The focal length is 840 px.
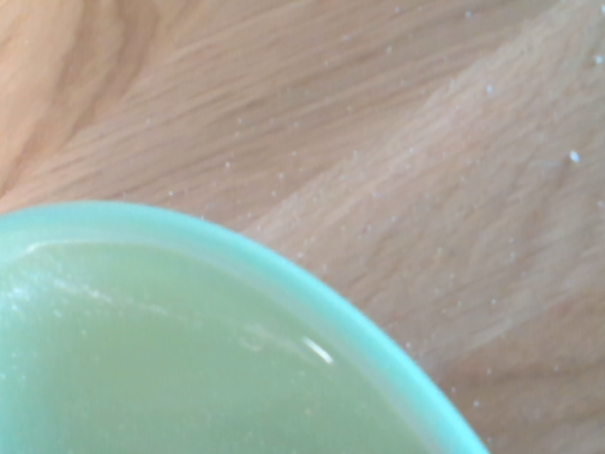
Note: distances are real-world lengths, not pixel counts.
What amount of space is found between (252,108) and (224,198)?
0.071 ft

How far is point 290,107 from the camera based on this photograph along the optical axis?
0.619ft

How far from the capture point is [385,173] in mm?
176

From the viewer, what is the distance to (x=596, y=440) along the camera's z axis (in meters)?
0.151

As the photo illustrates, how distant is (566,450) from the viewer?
0.502 ft

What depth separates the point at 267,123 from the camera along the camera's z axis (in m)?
0.191

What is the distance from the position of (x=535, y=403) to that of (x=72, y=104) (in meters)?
0.138

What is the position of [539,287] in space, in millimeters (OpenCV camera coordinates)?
(45, 11, 158)

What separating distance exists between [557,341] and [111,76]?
12.8cm

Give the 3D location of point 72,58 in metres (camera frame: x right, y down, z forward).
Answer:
(-0.060, -0.044, 0.223)

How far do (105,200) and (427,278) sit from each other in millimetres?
88

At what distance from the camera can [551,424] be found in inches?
6.09

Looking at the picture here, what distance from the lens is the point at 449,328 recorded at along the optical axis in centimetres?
16.6

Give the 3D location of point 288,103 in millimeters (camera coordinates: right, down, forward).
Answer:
(-3, -28, 189)

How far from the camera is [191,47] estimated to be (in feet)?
0.670

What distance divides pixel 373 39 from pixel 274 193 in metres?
0.040

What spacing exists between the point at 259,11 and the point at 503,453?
0.363ft

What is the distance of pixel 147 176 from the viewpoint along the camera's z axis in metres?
0.207
